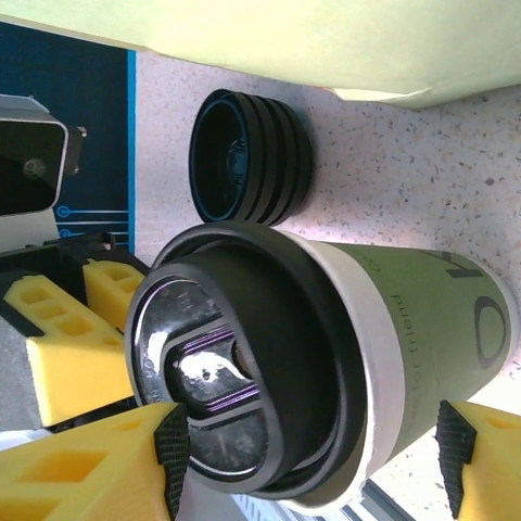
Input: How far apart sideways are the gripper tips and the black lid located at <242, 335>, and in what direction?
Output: Left 0.016 m
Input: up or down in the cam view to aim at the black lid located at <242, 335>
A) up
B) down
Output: A
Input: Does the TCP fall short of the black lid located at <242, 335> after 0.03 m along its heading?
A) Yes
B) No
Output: B
